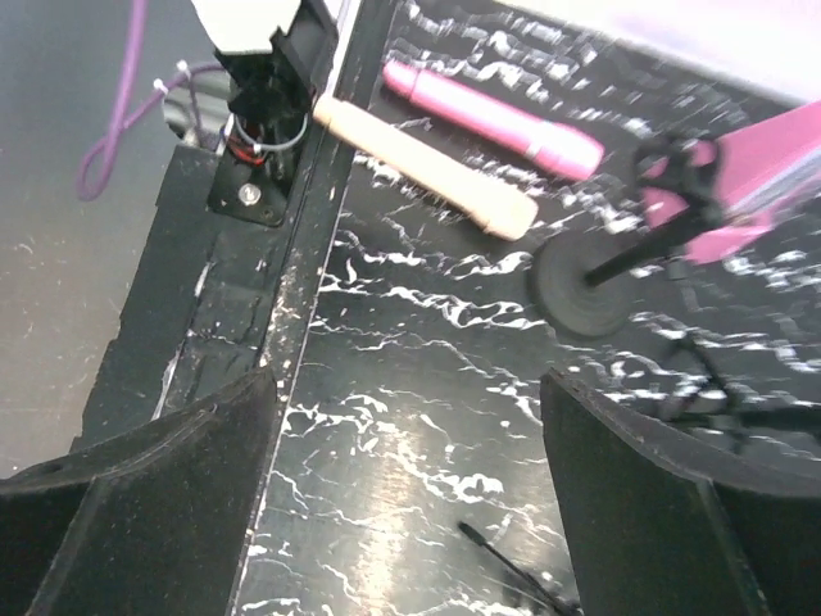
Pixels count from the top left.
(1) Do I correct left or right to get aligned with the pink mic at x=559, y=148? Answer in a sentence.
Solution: The side of the gripper that the pink mic is on is the right.
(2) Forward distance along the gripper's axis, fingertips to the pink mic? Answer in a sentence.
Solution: Ignoring sideways offset, the pink mic is ahead of the fingertips along the gripper's pointing direction by 37 centimeters.
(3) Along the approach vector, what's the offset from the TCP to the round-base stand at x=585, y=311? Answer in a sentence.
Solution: Only counting the approach direction, the round-base stand is forward of the fingertip plane by 24 centimeters.
